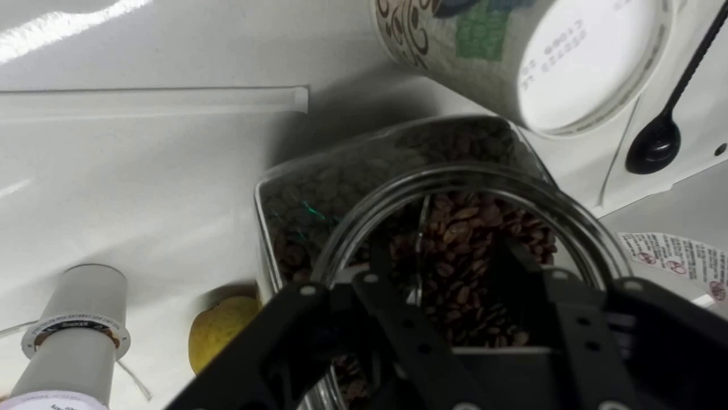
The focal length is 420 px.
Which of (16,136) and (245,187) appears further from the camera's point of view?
(245,187)

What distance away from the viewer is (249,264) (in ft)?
0.980

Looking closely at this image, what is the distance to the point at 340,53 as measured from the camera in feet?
0.744

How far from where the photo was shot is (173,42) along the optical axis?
0.200 m

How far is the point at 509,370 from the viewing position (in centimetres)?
9.0

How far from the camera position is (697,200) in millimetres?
381

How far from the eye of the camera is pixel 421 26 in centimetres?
17.8

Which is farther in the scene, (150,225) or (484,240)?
(150,225)

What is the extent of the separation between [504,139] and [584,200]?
21.9cm

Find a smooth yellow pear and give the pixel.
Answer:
[222,333]

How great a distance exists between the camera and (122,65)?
199 millimetres

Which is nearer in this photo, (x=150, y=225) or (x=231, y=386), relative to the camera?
(x=231, y=386)

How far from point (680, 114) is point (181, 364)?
454mm

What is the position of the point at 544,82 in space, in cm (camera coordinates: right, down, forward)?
(6.1, -4.3, 14.4)

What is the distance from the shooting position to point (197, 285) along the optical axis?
0.968 ft

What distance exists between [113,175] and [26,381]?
0.349ft

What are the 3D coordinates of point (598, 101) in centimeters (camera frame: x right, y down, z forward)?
(8.8, -4.1, 16.0)

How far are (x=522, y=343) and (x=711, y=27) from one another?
0.258 meters
